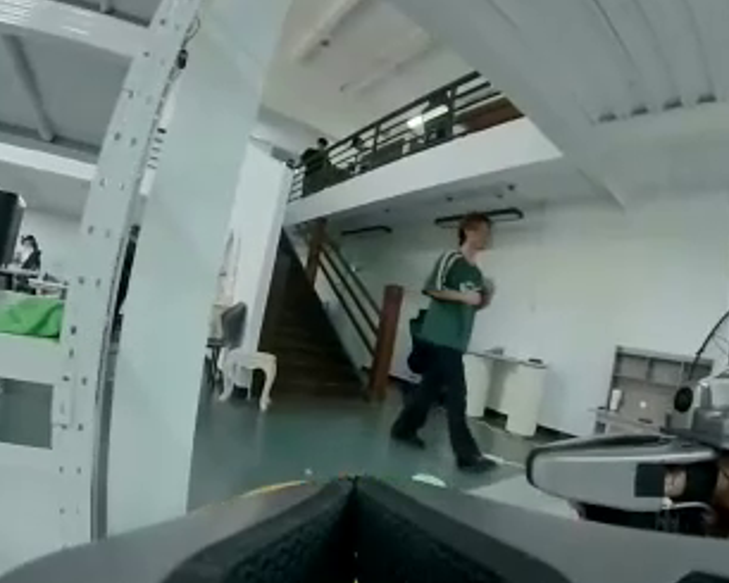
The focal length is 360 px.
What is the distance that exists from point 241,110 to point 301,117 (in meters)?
5.625

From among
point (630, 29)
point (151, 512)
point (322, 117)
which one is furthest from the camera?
point (322, 117)

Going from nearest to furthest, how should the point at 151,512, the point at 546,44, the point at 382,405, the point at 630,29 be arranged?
the point at 151,512
the point at 630,29
the point at 546,44
the point at 382,405

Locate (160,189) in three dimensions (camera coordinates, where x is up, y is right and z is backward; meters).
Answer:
(0.257, -0.496, -0.794)

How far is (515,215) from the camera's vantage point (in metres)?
3.693

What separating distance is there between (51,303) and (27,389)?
230.1cm

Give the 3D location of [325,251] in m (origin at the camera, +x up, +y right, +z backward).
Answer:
(0.580, -0.554, -5.071)

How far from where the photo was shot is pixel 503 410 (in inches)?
143.87

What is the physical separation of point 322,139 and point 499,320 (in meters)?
4.212

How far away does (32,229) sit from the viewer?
144.13 inches

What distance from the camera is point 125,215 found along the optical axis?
392 millimetres

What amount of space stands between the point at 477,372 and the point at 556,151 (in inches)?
91.26

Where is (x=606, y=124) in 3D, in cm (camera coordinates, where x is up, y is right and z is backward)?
(124.4, 179.3, -229.8)

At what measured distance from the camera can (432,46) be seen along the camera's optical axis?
4.842 m

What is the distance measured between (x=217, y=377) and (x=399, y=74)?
541.8 cm

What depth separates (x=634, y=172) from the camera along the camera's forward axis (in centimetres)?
278.1

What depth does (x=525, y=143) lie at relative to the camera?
282.2 centimetres

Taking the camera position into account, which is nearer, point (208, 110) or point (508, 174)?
point (208, 110)

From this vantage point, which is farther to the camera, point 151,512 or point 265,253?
point 265,253

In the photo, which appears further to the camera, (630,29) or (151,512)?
(630,29)

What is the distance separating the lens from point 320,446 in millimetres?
2187

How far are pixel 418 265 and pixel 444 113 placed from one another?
1943 millimetres

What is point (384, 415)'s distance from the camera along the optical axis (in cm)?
317.0
